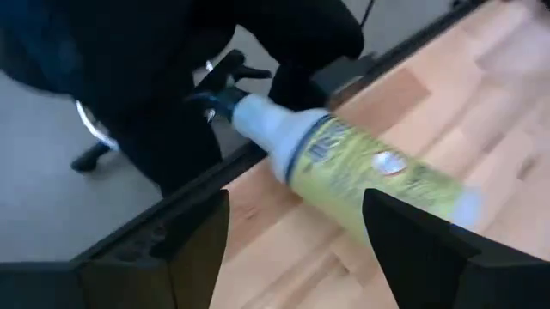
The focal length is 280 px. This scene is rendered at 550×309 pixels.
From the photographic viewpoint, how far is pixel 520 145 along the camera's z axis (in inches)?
12.81

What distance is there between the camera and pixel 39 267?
34 mm

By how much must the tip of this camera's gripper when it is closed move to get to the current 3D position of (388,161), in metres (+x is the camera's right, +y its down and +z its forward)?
(0.066, -0.015, 0.078)

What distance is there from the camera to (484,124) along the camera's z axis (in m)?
0.328

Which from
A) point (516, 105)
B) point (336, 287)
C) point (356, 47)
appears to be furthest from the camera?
point (516, 105)

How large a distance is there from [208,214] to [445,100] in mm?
345

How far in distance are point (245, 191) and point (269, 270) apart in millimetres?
69

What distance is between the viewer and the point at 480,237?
6.9 cm

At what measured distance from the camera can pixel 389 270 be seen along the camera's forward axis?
8.8 cm

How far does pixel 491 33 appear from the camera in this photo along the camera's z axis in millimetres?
394

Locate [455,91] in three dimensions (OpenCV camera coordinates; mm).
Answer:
(222, -79, 340)

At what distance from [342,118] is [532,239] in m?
0.227

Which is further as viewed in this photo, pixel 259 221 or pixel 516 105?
pixel 516 105

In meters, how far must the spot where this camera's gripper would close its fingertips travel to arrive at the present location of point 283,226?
0.142

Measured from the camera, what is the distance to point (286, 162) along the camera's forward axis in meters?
0.211

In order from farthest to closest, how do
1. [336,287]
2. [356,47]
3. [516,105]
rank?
[516,105]
[356,47]
[336,287]

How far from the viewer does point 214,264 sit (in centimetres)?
8.5

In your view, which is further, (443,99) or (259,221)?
(443,99)

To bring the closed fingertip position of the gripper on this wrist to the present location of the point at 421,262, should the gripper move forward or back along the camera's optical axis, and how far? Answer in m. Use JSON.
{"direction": "back", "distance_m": 0.037}

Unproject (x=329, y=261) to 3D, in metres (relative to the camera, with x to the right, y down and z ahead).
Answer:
(0.048, 0.090, 0.240)

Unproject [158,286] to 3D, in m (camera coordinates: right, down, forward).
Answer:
(-0.021, 0.024, 0.051)

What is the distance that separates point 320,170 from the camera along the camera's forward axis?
19.7 cm

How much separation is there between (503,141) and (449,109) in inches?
2.84

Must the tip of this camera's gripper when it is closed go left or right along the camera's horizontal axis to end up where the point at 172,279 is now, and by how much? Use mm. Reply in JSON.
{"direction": "left", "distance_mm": 31}

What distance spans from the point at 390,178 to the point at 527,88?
1.085ft

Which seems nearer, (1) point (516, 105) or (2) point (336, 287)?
(2) point (336, 287)

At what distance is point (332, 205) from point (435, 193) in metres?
0.066
